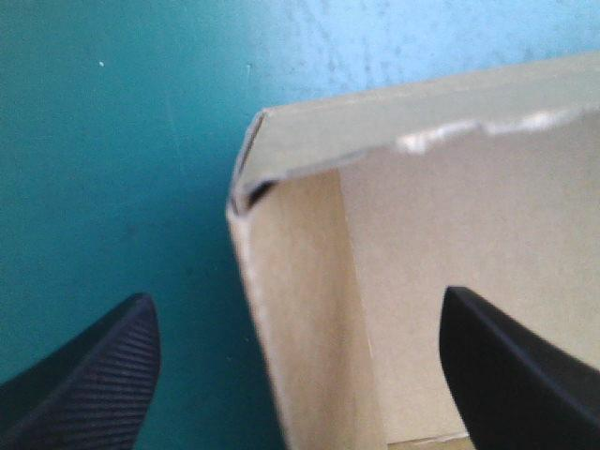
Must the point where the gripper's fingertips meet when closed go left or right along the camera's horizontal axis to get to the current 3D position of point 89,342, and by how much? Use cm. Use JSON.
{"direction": "left", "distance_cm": 4.1}

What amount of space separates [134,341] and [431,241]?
0.157 m

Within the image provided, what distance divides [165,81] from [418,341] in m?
0.174

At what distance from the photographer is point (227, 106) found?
0.707 feet

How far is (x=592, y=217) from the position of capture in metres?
0.221

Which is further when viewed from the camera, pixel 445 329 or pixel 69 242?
pixel 69 242

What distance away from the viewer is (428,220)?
0.726 ft

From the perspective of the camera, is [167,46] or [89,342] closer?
[89,342]

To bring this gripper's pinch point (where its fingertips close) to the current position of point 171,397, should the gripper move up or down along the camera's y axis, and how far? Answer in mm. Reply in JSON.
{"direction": "down", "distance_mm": 67}

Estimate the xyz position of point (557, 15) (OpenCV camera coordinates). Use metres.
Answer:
(0.117, -0.083, 0.209)

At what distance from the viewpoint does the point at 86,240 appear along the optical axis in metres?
0.224

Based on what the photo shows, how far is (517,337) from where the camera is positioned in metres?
0.090

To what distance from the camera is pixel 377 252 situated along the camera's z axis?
22.4cm

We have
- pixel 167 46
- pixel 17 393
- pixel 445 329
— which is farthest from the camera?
pixel 167 46

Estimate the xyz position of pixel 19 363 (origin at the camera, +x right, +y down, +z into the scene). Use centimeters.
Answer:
(-13.7, 8.0, 23.2)

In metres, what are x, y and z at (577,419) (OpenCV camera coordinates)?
(0.039, 0.030, 0.065)

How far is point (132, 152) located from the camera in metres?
0.218

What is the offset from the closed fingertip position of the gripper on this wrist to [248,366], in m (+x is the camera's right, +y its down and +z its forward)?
(-0.025, 0.051, 0.113)

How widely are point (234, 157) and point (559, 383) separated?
6.63 inches

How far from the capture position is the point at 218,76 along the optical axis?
0.701ft

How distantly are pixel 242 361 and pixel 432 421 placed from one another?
0.100 m

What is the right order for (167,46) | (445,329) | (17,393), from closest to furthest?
(17,393)
(445,329)
(167,46)

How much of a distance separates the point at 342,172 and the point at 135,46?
11.0cm

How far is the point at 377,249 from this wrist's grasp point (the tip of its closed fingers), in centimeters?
11.0

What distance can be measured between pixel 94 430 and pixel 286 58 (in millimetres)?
170

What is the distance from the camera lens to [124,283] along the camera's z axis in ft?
0.744
